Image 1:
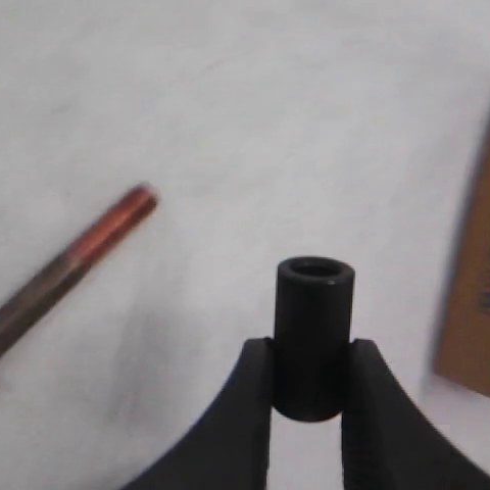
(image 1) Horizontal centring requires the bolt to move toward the right.
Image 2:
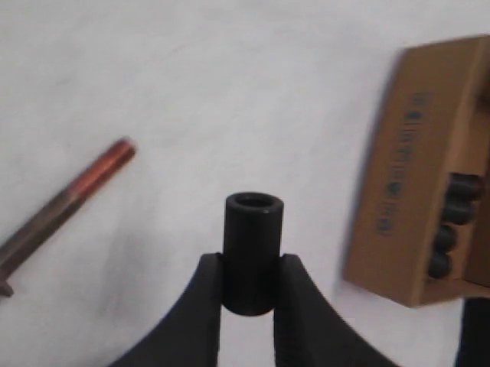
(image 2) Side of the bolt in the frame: left.
